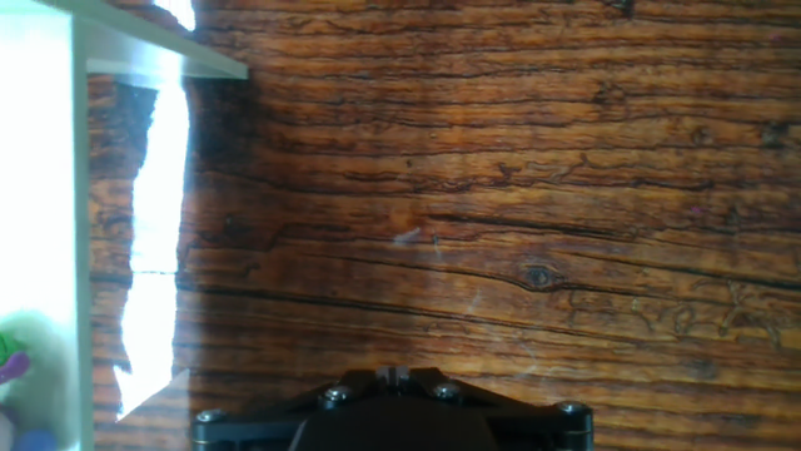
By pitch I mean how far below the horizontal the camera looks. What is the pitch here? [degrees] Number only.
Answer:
81
